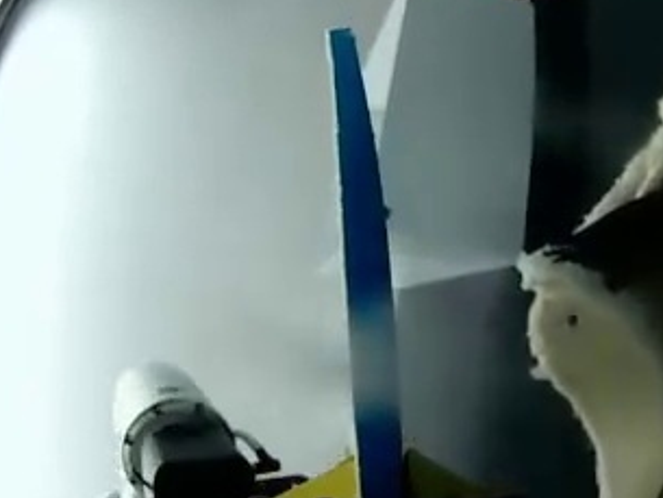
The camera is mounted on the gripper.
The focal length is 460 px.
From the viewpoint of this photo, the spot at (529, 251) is 0.36 m away.
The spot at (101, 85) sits 1.61 m from the camera.
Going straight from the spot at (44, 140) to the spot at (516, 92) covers 1.80 m.
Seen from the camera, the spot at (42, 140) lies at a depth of 1.56 m.
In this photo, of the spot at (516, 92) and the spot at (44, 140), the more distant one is the spot at (44, 140).
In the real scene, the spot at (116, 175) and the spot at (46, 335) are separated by 0.65 m, point to point.
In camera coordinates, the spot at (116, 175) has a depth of 1.57 m.
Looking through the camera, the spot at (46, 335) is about 1.48 m away.
